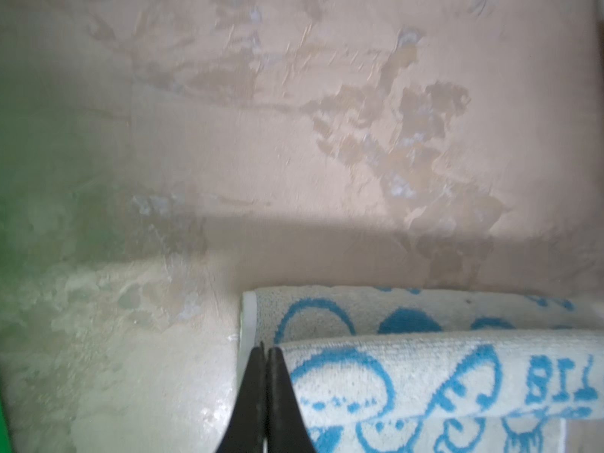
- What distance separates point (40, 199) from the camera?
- 0.123 m
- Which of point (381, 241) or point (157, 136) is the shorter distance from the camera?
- Point (157, 136)
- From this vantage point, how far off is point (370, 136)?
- 0.187 m
